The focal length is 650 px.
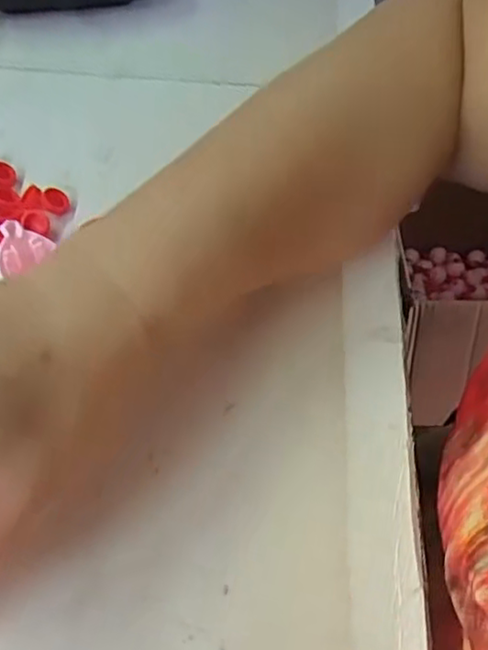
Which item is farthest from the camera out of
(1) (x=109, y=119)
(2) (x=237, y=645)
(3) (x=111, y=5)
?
(3) (x=111, y=5)

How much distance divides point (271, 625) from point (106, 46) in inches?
13.04

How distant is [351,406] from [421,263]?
1027mm

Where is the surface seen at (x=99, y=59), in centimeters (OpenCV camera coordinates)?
(-8.3, -15.1, 38.8)

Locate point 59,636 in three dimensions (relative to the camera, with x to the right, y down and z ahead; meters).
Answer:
(-0.062, 0.104, 0.208)

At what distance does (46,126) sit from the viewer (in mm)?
359

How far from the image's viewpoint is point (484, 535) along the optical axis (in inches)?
8.27

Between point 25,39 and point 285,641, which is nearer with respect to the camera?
point 285,641

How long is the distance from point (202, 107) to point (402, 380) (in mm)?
200

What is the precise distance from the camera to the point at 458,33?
286mm

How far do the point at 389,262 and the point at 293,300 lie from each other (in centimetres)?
5.7

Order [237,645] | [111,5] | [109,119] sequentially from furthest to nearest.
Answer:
[111,5], [109,119], [237,645]

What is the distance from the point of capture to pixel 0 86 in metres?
0.37

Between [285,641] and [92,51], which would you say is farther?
[92,51]

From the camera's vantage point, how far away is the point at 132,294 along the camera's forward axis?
21.8cm

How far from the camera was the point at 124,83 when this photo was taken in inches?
14.99

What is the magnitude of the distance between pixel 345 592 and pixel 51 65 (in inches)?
12.71

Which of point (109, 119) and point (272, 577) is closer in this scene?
point (272, 577)

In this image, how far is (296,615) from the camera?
0.22 metres

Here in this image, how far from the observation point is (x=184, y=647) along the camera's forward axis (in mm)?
209

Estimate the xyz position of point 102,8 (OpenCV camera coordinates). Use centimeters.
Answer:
(-8.6, -18.9, 41.1)

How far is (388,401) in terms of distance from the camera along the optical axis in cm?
26.9

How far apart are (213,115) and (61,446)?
9.48 inches
